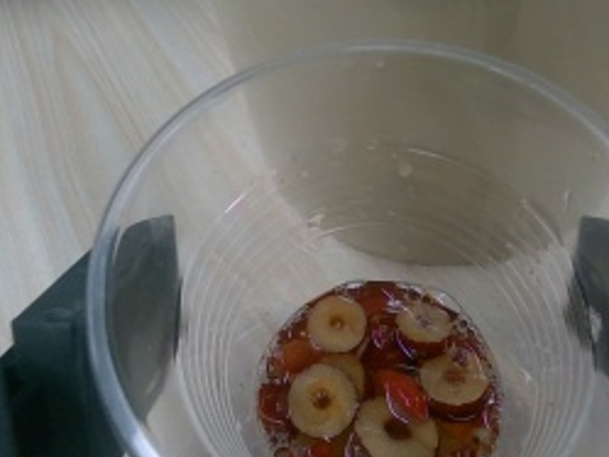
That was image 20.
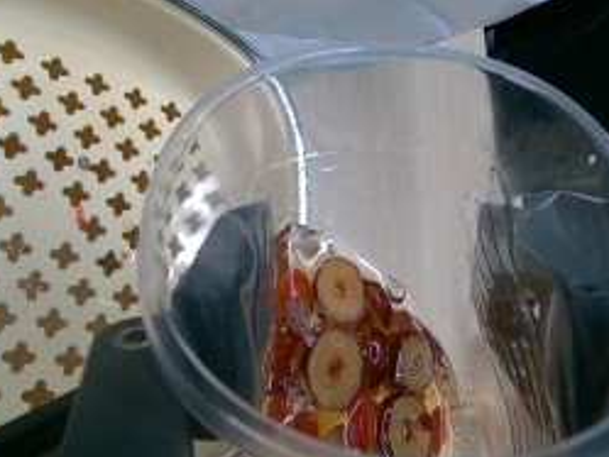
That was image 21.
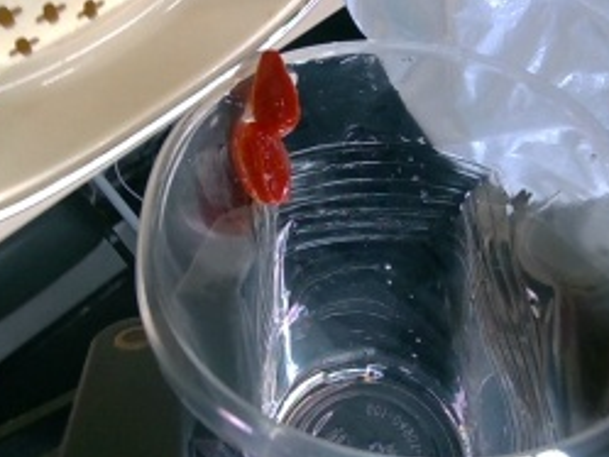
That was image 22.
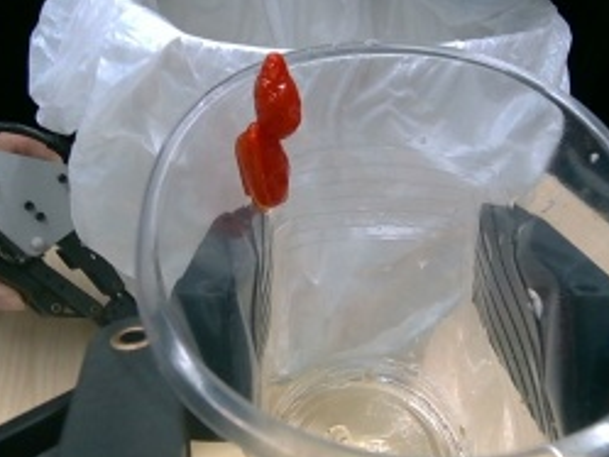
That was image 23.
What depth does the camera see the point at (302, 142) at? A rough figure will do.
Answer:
20 cm
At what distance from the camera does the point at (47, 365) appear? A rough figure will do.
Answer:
36 cm
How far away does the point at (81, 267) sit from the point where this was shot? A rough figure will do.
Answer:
34 cm
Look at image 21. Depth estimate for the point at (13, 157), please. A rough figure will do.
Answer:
15 cm
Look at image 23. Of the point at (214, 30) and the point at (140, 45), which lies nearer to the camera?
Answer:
the point at (140, 45)
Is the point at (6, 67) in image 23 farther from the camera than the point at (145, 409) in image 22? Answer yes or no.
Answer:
yes
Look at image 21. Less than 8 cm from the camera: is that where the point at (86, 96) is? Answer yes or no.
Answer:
no
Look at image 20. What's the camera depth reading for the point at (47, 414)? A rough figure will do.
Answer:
7 cm
